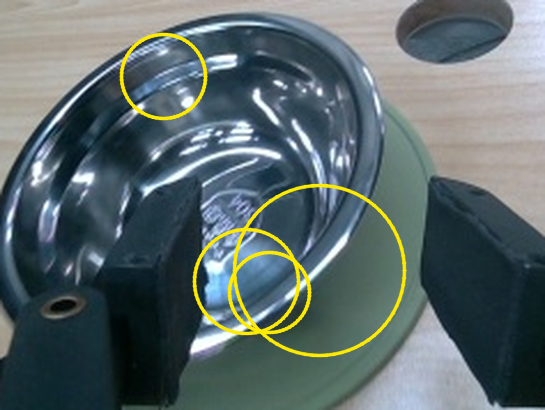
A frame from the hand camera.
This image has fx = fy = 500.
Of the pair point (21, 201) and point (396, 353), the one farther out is point (21, 201).
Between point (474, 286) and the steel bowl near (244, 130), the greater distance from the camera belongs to the steel bowl near (244, 130).
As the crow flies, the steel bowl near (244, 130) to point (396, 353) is 106 mm.
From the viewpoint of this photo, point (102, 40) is 309 mm away.
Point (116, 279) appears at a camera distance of 72 mm.
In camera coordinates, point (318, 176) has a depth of 185 mm.
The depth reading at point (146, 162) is 214 mm.
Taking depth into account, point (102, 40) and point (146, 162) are 138 mm apart.
